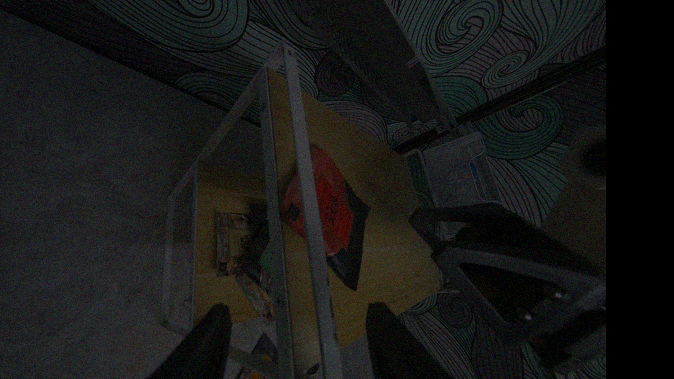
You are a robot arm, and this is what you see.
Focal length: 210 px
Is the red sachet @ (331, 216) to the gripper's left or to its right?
right
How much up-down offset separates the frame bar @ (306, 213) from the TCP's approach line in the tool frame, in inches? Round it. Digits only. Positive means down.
-1
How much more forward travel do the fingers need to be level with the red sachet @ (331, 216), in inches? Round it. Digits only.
3
